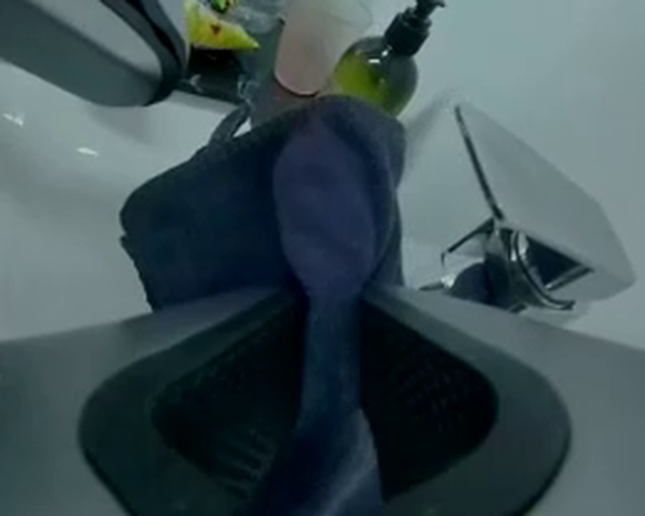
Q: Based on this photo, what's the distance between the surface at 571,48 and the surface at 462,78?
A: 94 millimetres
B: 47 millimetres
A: A
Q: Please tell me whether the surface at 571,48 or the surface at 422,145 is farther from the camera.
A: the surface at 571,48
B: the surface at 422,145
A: B
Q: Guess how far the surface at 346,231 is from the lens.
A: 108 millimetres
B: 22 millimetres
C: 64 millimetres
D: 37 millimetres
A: A
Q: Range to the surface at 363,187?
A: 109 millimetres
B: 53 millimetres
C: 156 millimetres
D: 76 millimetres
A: A
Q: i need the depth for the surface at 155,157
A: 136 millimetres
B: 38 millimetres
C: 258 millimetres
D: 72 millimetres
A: C
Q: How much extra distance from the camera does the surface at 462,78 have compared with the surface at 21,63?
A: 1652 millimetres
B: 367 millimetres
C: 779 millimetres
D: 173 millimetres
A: D
